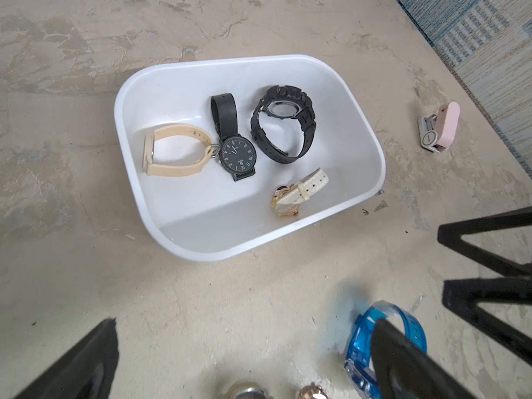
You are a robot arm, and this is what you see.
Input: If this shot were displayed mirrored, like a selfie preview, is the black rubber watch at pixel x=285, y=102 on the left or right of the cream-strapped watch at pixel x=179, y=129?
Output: Left.
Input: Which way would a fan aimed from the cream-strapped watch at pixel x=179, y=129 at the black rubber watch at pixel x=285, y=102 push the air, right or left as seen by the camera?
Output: Right.
